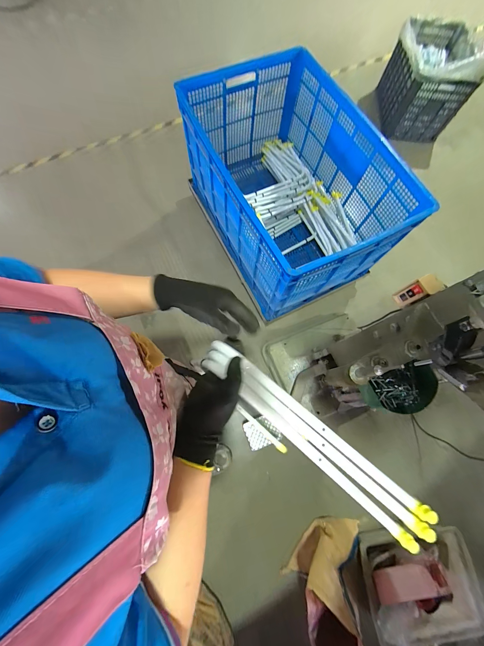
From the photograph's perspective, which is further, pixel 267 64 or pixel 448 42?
pixel 448 42

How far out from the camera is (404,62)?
158.3cm

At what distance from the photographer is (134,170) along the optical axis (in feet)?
5.993

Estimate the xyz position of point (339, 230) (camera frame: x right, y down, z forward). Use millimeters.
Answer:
(552, -520, 1397)

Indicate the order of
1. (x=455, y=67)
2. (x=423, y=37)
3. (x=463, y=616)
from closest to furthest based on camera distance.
(x=463, y=616) → (x=455, y=67) → (x=423, y=37)

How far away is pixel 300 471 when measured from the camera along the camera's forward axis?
1.272 m

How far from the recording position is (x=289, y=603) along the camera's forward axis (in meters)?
1.171

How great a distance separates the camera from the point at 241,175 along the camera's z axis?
1.697 metres

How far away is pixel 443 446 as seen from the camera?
1.238 metres

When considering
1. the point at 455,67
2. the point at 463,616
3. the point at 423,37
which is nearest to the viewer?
the point at 463,616

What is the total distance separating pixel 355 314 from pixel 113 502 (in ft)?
4.760

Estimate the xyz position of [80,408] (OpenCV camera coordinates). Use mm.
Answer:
(-113, 60, 173)

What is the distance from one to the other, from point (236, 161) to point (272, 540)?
6.935ft

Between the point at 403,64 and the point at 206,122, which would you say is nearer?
the point at 206,122

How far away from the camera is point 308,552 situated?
1140 mm

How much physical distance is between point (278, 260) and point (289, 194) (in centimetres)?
65.2

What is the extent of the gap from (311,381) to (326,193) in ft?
3.467

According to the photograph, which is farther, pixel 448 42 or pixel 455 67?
pixel 448 42

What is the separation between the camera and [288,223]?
151.0cm

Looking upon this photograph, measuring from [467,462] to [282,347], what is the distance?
98.3 cm

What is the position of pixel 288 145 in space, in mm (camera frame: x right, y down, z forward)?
(282, -1073, 1495)

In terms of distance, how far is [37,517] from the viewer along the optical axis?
13.0cm

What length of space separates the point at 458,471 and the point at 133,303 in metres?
1.548
